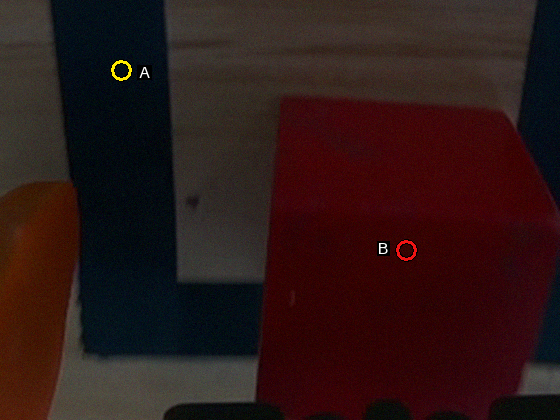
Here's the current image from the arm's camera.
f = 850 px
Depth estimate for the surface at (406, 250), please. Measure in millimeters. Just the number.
113
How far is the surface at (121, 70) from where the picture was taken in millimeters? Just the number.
148
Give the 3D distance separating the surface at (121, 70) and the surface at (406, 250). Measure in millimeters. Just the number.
64
